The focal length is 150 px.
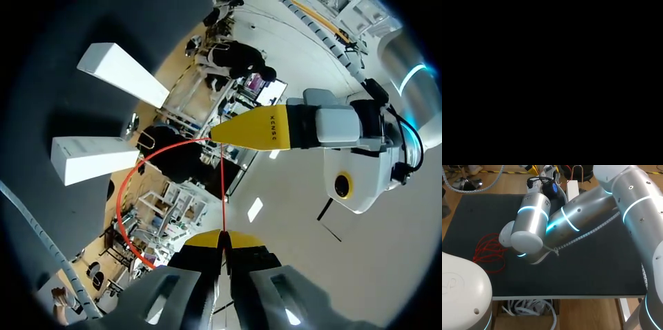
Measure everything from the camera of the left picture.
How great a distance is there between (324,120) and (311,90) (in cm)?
3.0

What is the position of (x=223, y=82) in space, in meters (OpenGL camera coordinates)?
(-0.029, 1.847, -2.759)

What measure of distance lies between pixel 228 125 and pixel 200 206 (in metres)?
4.85

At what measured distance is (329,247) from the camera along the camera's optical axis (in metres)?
1.14

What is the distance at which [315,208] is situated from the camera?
1771 mm

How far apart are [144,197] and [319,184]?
3.40 m

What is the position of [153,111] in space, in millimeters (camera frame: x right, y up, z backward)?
(-976, 770, -1703)

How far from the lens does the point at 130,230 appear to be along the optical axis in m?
2.02

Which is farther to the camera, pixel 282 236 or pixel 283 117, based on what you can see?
pixel 282 236

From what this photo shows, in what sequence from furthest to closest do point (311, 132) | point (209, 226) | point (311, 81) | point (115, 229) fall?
point (209, 226) > point (311, 81) > point (115, 229) > point (311, 132)

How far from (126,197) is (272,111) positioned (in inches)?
107.67

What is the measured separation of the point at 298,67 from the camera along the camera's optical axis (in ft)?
7.04

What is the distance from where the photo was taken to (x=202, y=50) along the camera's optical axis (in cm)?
165.5

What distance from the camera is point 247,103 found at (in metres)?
3.08

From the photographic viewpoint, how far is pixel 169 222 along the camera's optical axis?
4692 mm

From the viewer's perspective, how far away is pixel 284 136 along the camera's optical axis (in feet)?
0.26

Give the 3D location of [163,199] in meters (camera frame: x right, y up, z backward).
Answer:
(-1.460, -0.738, -3.195)

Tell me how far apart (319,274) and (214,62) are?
8.967ft

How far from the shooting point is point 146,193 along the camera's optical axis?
9.687 ft

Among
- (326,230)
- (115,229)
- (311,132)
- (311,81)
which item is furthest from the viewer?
(311,81)

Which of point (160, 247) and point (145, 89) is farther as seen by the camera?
point (160, 247)

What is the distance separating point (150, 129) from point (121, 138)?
104.5 cm

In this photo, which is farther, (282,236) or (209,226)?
(209,226)
